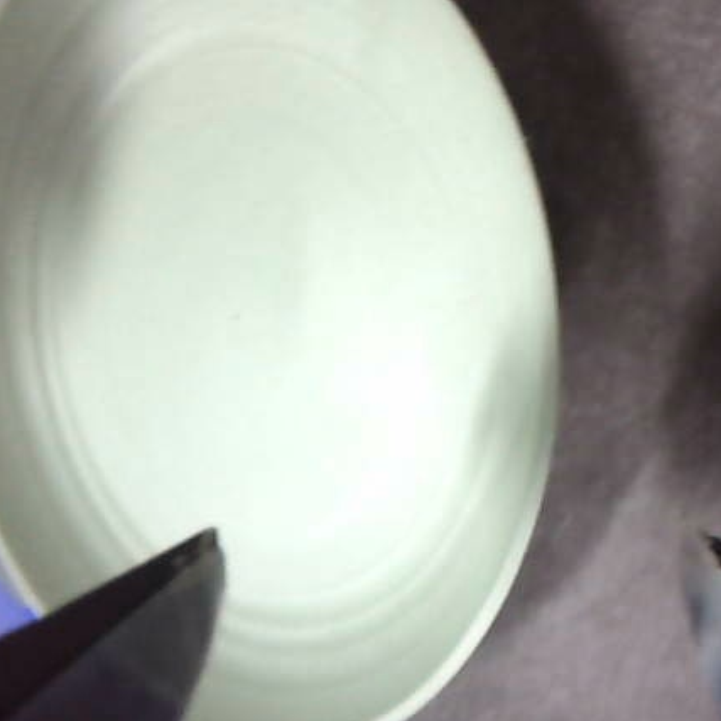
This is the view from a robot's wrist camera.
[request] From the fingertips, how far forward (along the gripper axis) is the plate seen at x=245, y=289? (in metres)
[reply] Looks like 0.073 m.
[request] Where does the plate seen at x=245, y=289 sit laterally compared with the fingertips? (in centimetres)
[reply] 5.2 cm to the left, approximately.
